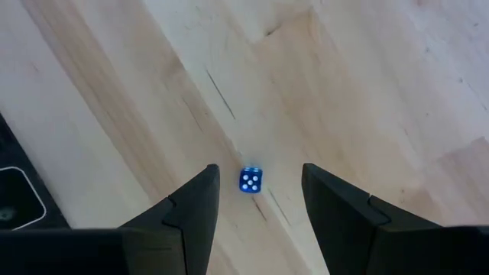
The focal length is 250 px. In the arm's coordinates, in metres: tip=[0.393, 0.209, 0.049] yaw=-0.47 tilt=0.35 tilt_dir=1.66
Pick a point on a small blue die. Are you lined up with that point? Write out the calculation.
Small blue die: pixel (252, 173)
Spot straight below the gripper: (275, 159)
Error right in the picture: about -0.013 m
Error up in the picture: about -0.007 m
Picture right, in the arm's axes = (cos(yaw), sin(yaw)) = (cos(-0.47), sin(-0.47)) = (0.892, -0.453)
Picture up, in the arm's axes = (-sin(yaw), cos(yaw)) = (0.453, 0.892)
Move = error right * picture right + error up * picture up = -0.013 * (0.892, -0.453) + (-0.007) * (0.453, 0.892) = (-0.015, 0.000) m
Target = tip + move = (0.393, 0.209) + (-0.015, 0.000) = (0.378, 0.209) m
Distance to move = sqrt((-0.015)^2 + 0.000^2) = 0.015 m
Lined up (within 0.02 m)? 0.015 < 0.02, so yes
